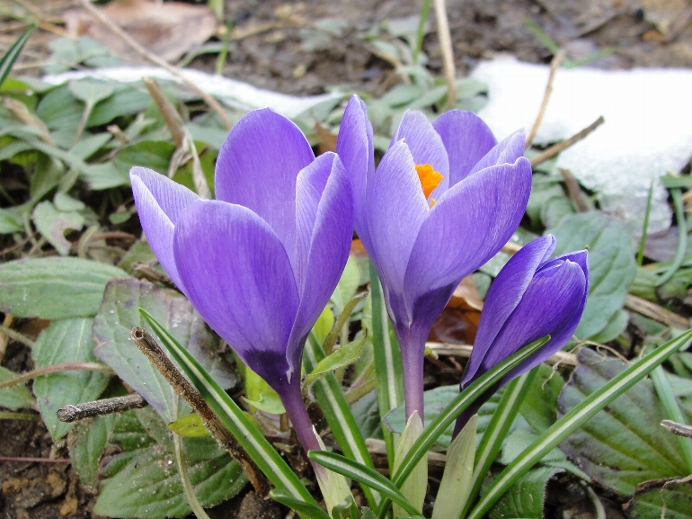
Okay, and how long is the open crocus flower at [257, 247]? (Unit: inches)
Answer:
Around 3.0 in
Guess the length of the purple petal at [320, 243]. (Unit: inches)
Answer:
Around 1.6 in
Next, the distance between the purple petal at [320, 243] and the open crocus flower at [257, 247]. (Unit: inches)
Answer:
Around 0.5 in
What is the depth value of the grass blade at [572, 425]? (Unit: inches)
Answer:
Around 9.0 in
